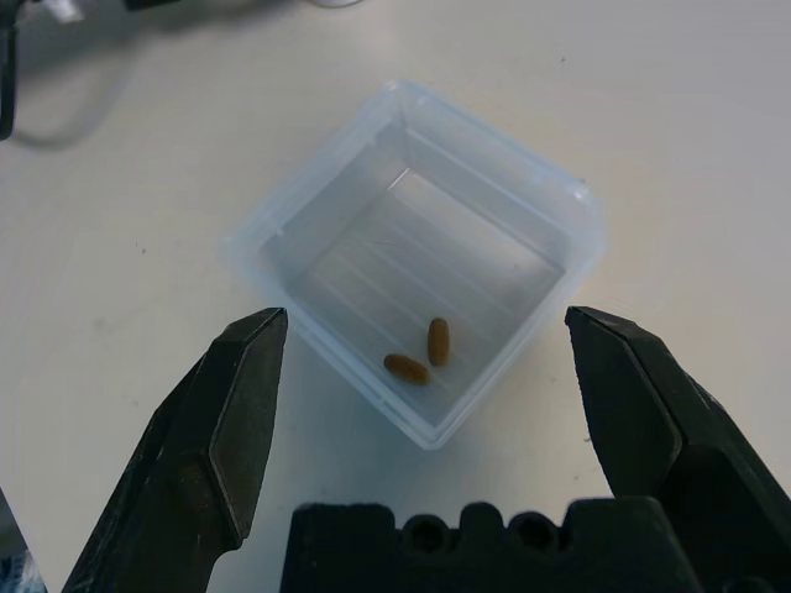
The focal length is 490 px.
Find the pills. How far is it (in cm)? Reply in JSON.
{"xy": [408, 370], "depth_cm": 18.0}
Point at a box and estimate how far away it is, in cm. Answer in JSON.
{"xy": [420, 248], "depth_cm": 20.8}
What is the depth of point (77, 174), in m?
0.255
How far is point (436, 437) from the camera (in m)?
0.172
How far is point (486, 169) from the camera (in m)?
0.206
